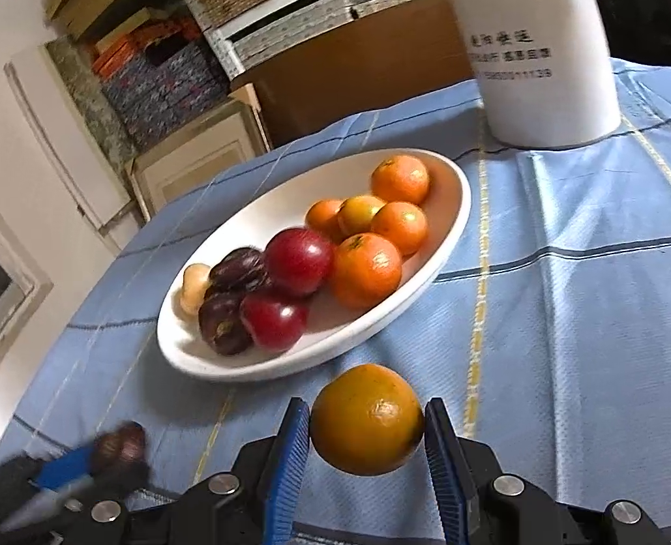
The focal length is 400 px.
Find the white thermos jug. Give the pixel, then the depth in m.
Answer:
(535, 27), 0.248 m

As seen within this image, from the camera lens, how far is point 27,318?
1.069 meters

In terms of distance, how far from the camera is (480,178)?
0.315 metres

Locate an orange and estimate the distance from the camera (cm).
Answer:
[367, 428], 10.6 cm

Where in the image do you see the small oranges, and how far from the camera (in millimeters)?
(366, 268), 223 millimeters

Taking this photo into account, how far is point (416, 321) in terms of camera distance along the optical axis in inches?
8.94

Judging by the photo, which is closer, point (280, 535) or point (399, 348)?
point (280, 535)

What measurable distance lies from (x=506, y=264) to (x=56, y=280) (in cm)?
147.1

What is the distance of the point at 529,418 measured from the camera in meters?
0.151

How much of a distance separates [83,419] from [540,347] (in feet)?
1.294

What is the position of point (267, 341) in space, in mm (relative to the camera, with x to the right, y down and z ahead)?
(-40, 40, 229)

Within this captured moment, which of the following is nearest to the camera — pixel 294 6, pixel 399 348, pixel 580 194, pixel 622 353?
pixel 622 353

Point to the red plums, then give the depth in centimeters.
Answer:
(298, 262), 21.6 centimeters

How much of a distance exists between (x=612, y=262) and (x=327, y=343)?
0.548 feet

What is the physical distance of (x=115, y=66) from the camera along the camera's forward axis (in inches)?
51.26

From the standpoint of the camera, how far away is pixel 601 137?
291 millimetres

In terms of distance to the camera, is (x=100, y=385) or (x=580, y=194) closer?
(x=580, y=194)

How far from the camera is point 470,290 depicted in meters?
0.228

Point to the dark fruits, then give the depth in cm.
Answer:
(225, 321), 25.2 cm

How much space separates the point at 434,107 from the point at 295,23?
0.824 metres

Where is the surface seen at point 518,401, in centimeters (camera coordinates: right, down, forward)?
(8.2, 5.7, 16.0)

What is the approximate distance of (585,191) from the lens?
247 mm
